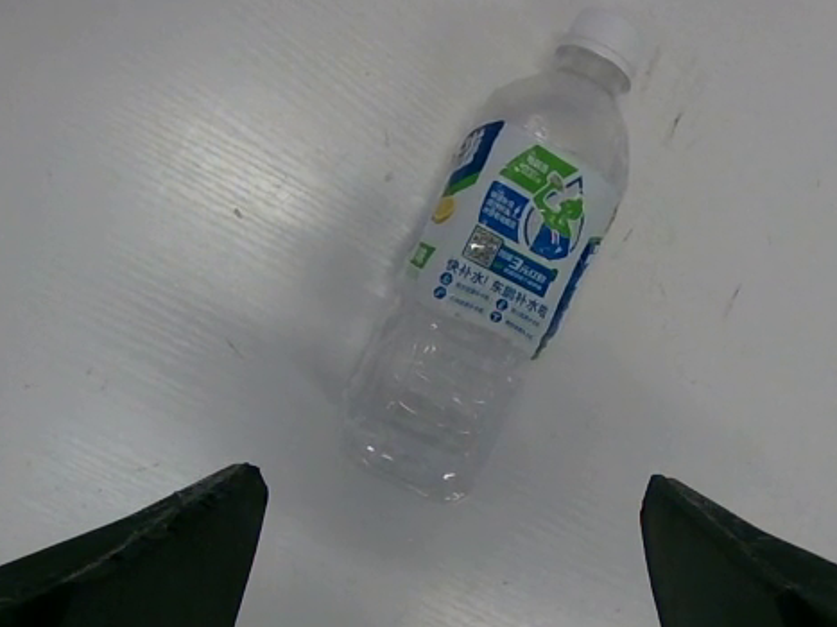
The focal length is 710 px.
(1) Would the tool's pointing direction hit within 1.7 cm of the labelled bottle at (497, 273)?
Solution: no
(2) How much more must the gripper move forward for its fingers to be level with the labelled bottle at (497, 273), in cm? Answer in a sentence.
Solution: The gripper's remaining advance to be level with the labelled bottle at (497, 273) is 11.5 cm.
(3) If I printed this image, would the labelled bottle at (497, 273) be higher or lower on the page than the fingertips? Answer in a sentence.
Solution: The labelled bottle at (497, 273) is higher in the image.
